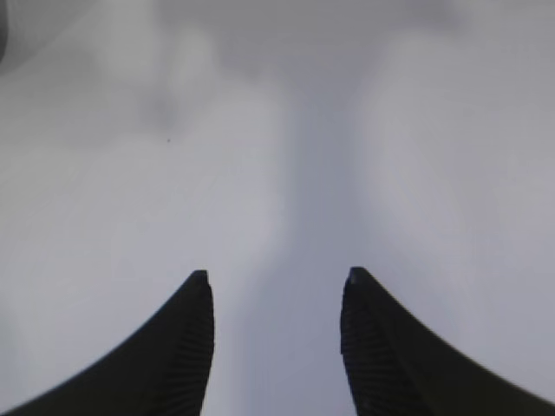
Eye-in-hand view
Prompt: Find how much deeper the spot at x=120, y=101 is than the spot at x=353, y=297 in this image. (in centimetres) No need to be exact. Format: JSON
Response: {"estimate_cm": 16}

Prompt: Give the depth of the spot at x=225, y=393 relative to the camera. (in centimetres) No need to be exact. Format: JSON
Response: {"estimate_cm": 31}

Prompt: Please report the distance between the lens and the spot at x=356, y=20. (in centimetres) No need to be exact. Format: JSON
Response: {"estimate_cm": 24}

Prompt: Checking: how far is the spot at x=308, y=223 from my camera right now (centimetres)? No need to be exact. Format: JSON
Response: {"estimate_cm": 27}

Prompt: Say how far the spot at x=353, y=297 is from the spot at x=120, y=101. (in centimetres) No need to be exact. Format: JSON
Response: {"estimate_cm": 21}

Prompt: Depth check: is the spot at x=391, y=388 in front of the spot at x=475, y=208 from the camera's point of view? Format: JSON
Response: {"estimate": true}

